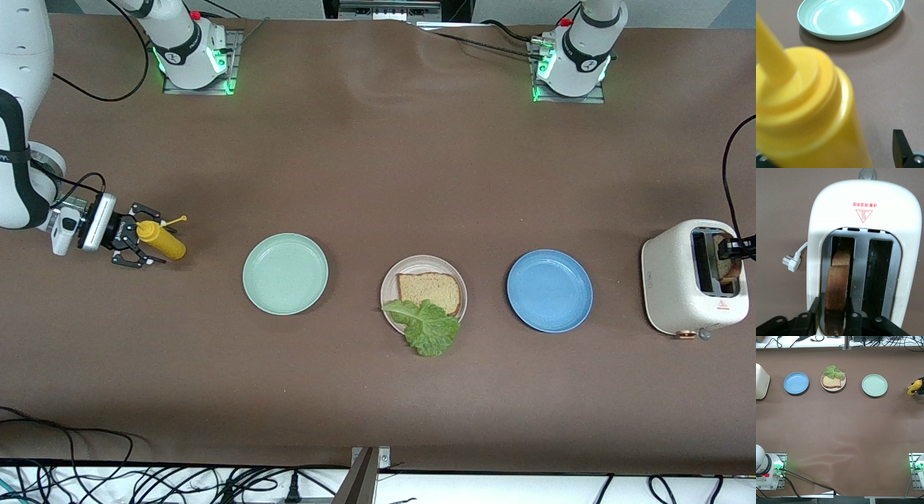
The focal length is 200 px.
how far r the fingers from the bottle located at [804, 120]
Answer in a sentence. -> The gap is 10.6 cm.
